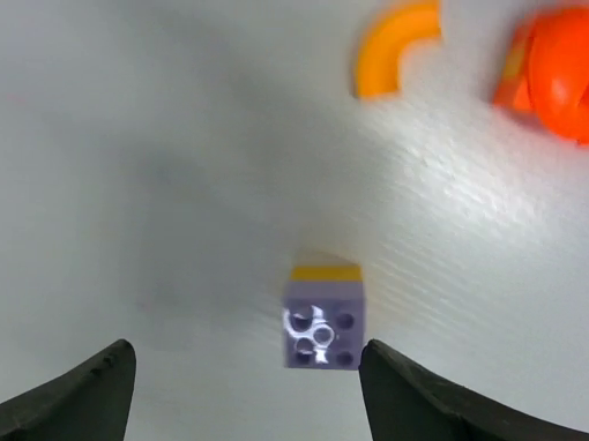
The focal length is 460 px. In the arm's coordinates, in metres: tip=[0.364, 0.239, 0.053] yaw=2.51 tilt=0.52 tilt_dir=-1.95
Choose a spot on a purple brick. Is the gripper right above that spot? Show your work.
Purple brick: at (322, 311)
Spot straight below the gripper: (269, 280)
Offset right in the image ≈ 0.025 m
Offset up in the image ≈ 0.002 m
Image right, in the arm's axes = (cos(yaw), sin(yaw)) = (cos(2.51), sin(2.51)) = (-0.807, 0.590)
Image up, in the arm's axes = (-sin(yaw), cos(yaw)) = (-0.590, -0.807)
Move = offset right × image right + offset up × image up = 0.025 × (-0.807, 0.590) + 0.002 × (-0.590, -0.807) = (-0.021, 0.013) m
Target = tip + move = (0.364, 0.239) + (-0.021, 0.013) = (0.343, 0.252) m
Length of the move = √((-0.021)² + 0.013²) = 0.025 m
Lined up (within 0.02 m)? 0.025 ≥ 0.02, so no
